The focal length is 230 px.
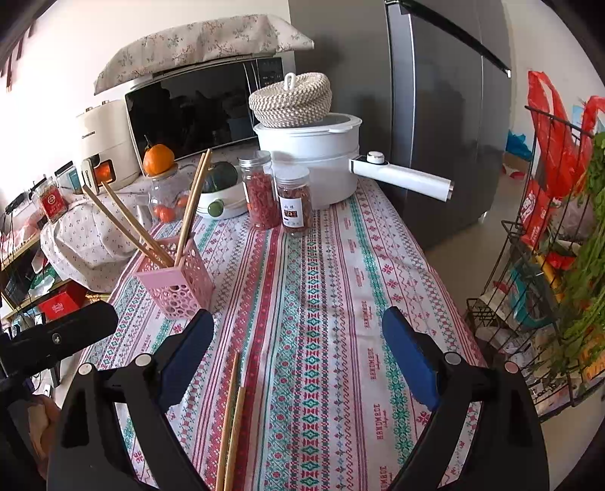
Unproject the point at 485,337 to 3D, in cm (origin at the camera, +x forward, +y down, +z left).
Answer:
(28.6, 15.4, -32.5)

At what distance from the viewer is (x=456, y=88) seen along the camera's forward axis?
1.364 ft

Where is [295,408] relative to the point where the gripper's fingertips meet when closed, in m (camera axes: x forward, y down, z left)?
(0.072, 0.128, 0.004)

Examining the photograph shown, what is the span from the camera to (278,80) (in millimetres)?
533

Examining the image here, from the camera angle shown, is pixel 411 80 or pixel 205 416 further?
pixel 411 80

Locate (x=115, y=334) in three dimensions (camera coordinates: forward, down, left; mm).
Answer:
(274, 139, 298)

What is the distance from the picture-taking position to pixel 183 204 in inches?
21.68

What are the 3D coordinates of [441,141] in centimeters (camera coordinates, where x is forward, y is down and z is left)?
(49.8, -29.4, -39.0)

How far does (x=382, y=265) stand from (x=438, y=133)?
426 millimetres

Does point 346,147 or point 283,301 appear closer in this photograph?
point 283,301

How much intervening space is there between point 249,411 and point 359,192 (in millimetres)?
506

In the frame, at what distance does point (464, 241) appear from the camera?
0.848 m

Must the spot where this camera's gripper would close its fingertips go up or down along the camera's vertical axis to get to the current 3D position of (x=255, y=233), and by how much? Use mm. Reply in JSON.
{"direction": "up", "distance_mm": 69}

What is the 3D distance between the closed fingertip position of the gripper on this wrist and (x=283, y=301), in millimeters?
196

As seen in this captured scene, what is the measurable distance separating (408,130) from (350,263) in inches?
14.15

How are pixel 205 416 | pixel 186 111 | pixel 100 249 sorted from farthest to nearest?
pixel 100 249 → pixel 186 111 → pixel 205 416

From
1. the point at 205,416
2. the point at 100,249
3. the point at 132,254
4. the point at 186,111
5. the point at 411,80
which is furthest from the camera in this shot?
the point at 132,254

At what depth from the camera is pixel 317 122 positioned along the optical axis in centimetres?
40.9

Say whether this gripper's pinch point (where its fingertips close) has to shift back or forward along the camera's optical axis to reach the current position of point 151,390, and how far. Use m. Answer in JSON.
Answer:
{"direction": "back", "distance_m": 0.072}

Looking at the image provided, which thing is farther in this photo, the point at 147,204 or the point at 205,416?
the point at 147,204

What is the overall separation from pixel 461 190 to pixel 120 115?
3.861ft

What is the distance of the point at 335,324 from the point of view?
0.278 meters

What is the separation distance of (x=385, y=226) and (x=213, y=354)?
14.60 inches

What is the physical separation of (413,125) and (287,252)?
1.337ft

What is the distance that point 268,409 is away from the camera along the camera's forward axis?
0.201m

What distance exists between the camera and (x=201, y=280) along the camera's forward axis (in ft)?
1.015

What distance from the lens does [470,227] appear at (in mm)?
915
